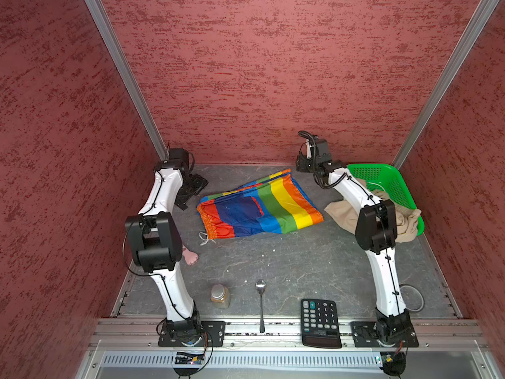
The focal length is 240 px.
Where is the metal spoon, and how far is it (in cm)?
(261, 285), 84.4 cm
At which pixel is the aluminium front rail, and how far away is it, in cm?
(121, 335), 76.2 cm
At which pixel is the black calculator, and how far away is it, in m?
(320, 324), 0.755 m
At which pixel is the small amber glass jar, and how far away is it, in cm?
(220, 296), 72.3 cm
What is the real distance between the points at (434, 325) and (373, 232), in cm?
46.9
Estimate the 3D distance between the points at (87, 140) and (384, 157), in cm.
125.9
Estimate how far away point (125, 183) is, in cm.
91.4
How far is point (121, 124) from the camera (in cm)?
88.9
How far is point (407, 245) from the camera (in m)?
0.973
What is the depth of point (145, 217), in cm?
52.6
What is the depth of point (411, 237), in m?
0.838
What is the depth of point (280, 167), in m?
1.246
